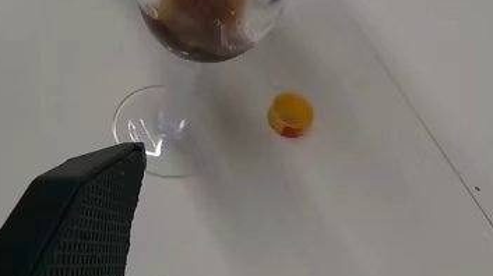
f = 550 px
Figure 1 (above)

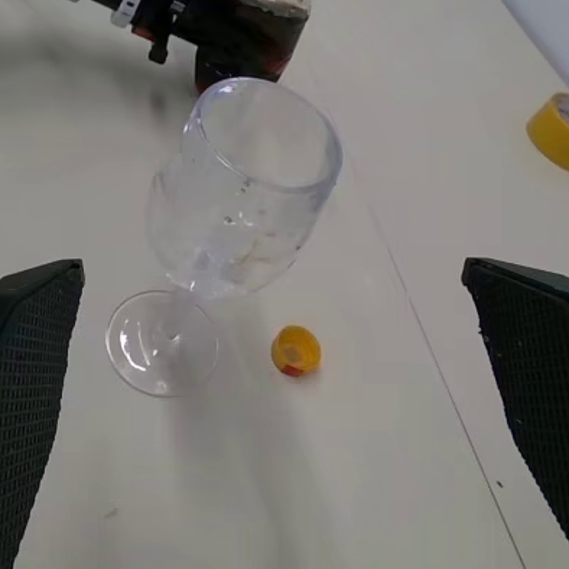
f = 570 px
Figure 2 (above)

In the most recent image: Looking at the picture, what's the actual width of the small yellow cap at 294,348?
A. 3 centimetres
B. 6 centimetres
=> A
